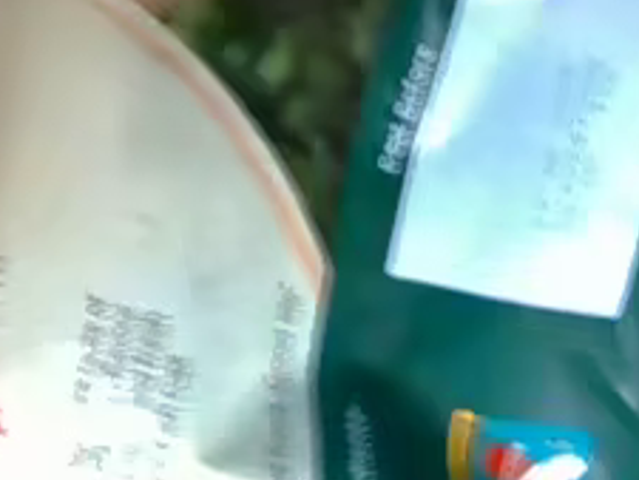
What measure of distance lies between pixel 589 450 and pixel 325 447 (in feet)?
0.177

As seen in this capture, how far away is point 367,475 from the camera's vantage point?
16.3cm

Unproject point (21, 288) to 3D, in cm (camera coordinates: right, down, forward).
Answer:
(-4.9, 0.8, 15.1)

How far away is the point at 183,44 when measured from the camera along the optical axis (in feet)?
0.483

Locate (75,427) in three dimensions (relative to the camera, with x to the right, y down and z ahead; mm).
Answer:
(-41, 31, 156)

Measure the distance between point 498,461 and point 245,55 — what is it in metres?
0.088

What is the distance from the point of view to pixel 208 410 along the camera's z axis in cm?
15.7

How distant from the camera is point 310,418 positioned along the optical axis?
0.531 ft

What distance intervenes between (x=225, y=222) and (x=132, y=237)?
1.6 cm

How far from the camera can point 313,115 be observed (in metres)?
0.155

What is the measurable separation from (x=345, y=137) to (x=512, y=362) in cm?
5.3

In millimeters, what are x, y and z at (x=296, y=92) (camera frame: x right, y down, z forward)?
(-4, -25, 154)

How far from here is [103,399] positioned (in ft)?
0.508

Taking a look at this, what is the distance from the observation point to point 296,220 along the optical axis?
158mm

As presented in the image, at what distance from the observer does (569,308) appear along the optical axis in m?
0.175

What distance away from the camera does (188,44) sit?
0.484 feet

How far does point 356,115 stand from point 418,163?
0.047 feet

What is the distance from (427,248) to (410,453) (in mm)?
36
